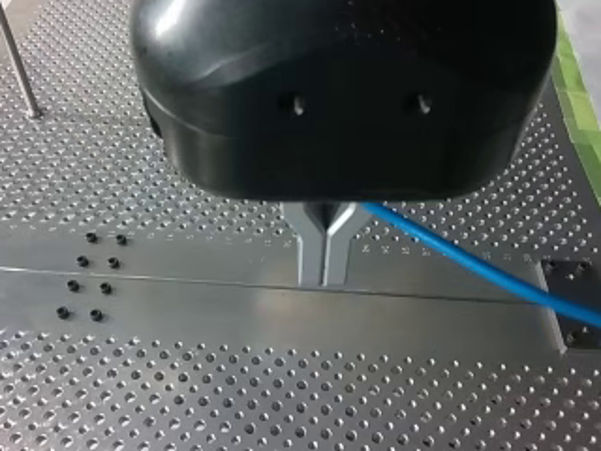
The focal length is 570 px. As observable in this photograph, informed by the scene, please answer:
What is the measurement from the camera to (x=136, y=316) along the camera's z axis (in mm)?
511

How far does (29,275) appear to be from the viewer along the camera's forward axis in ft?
1.75

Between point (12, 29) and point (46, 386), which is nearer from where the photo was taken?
point (46, 386)

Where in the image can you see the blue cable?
(477, 267)

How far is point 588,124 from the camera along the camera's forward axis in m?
0.73

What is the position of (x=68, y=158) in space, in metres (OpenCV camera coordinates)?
(-0.265, -0.076, 0.647)

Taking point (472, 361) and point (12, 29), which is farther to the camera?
point (12, 29)

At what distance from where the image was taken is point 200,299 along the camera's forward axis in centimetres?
52.6

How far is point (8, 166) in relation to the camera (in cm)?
63.4

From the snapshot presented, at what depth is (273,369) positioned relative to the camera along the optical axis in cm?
48.2

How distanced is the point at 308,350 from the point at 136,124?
368 millimetres

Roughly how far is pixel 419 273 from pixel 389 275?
0.03 meters

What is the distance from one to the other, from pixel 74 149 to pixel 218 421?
37.8 centimetres

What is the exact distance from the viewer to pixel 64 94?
2.381 ft

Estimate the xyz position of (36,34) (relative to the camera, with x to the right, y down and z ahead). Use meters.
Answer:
(-0.378, -0.273, 0.818)

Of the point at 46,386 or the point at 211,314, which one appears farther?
the point at 211,314

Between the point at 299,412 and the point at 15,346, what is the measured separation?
250 mm

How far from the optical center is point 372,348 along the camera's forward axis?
50.0 centimetres
